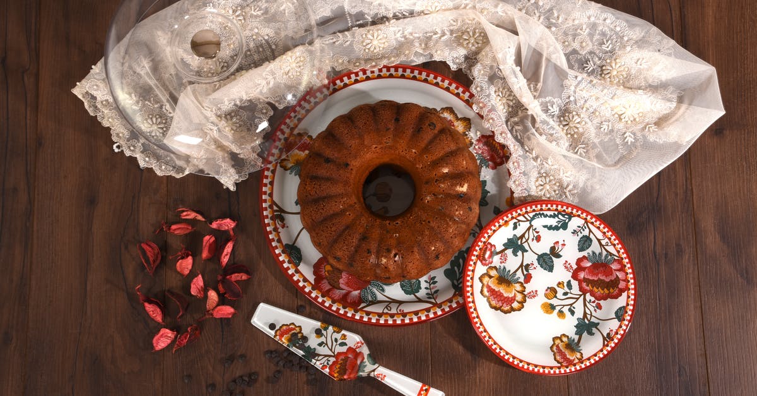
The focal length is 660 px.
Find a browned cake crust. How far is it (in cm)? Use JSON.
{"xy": [406, 228], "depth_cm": 71.1}
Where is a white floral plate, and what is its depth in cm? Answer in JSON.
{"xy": [287, 182], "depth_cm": 78.8}
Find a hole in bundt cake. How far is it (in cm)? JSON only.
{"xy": [388, 191], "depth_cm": 77.4}
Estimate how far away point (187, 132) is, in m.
0.697
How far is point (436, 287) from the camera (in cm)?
79.0
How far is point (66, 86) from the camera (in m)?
0.831
